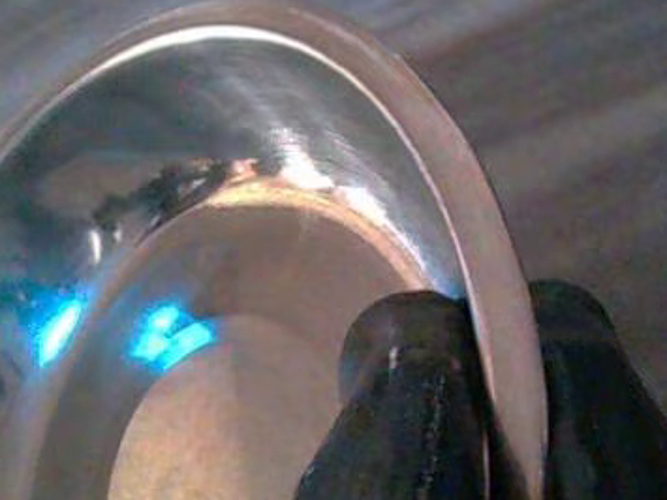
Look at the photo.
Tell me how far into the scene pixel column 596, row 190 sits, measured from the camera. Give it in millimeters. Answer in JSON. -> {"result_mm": 115}
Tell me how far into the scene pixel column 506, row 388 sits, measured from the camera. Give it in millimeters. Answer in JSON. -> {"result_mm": 71}
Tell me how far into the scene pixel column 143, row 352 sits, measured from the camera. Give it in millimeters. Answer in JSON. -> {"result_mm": 166}
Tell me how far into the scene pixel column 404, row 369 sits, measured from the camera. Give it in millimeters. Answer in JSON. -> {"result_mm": 70}
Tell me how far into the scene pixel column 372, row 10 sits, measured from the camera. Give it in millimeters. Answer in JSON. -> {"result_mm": 167}
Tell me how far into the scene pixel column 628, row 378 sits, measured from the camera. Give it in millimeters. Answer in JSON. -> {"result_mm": 71}
